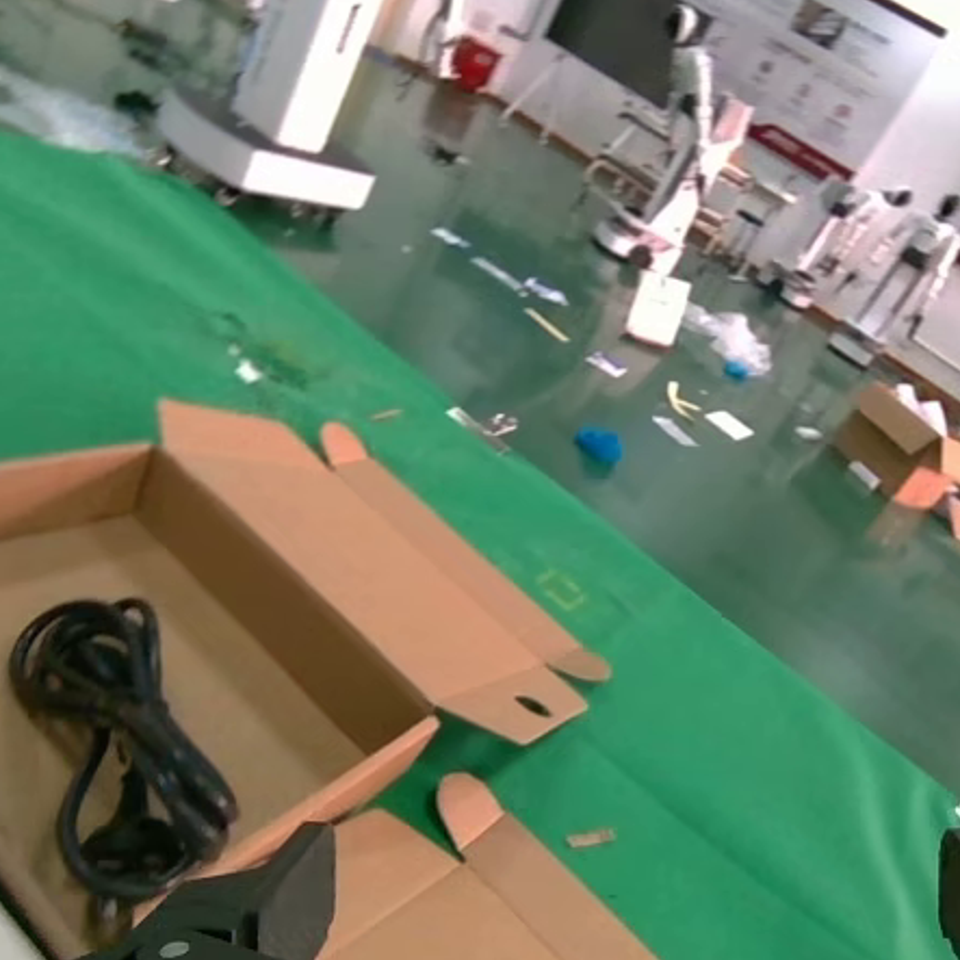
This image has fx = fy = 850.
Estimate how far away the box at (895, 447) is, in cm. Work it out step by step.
Physical size ≈ 61.6 cm
Edge pixels: (849, 416), (951, 486)
Size in pixels = sqrt((951 - 849)^2 + (486 - 416)^2) = 124 px
Depth = focal length * physical size / size in pixels = 850 * 61.6 / 124 = 422.3 cm
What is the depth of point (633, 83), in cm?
714.6
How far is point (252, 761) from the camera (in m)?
0.423
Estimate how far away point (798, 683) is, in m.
0.760
